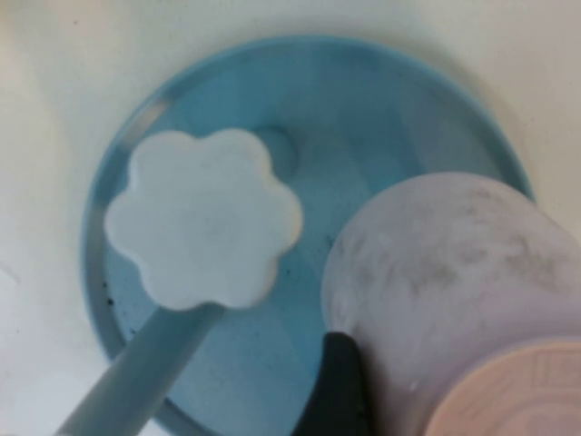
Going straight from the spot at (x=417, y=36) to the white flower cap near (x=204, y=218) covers 16.6 cm.
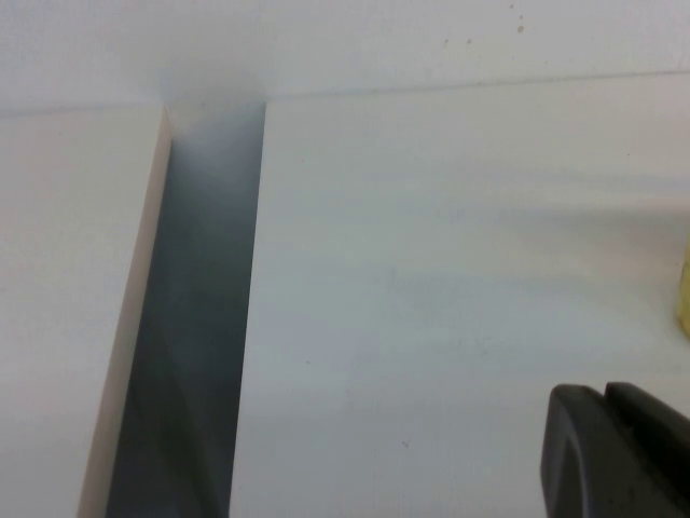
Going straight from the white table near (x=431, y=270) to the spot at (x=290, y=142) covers 19.4 cm.
